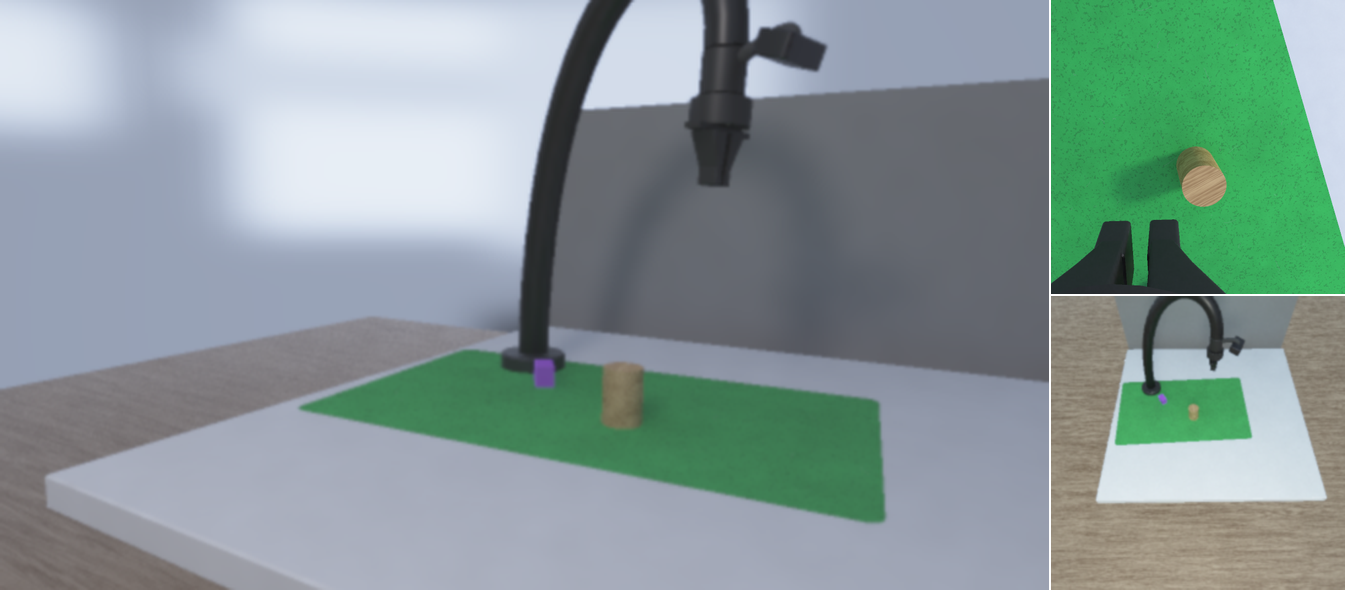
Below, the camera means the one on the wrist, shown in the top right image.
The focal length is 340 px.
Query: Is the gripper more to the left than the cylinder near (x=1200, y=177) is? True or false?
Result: True
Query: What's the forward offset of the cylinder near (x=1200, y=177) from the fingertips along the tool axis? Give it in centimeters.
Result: To be level with the cylinder near (x=1200, y=177), the gripper must still advance 18.5 centimeters.
